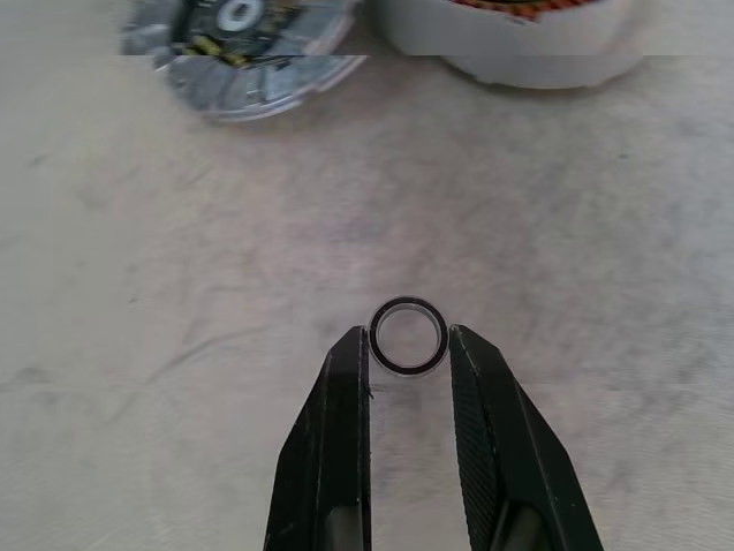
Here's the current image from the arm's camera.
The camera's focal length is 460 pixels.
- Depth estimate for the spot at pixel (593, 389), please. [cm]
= 11.3
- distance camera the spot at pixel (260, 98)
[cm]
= 13.5
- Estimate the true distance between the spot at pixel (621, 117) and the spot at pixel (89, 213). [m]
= 0.176
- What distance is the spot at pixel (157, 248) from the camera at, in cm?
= 14.5
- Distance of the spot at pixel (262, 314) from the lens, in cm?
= 13.3
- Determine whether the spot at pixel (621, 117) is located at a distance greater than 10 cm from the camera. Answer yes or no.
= yes
